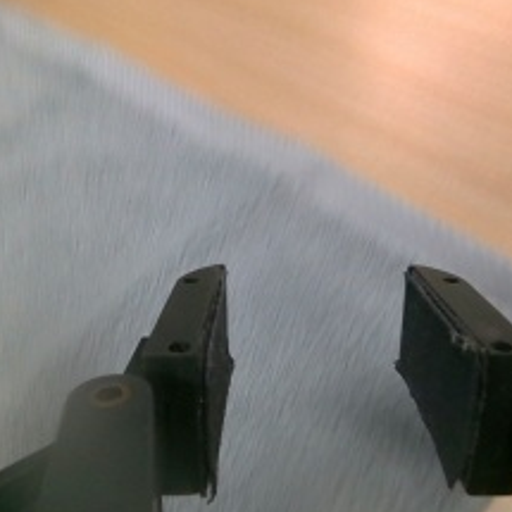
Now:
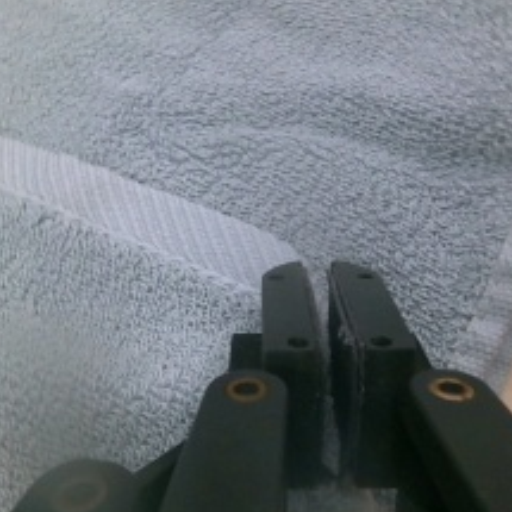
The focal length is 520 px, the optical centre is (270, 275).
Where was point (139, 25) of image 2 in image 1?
out of view
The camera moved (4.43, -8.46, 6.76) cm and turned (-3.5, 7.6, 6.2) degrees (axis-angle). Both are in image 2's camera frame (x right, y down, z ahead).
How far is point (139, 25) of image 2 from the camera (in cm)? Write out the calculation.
In image 1: out of view, so can't triangulate
Depth ≈ 17.4 cm
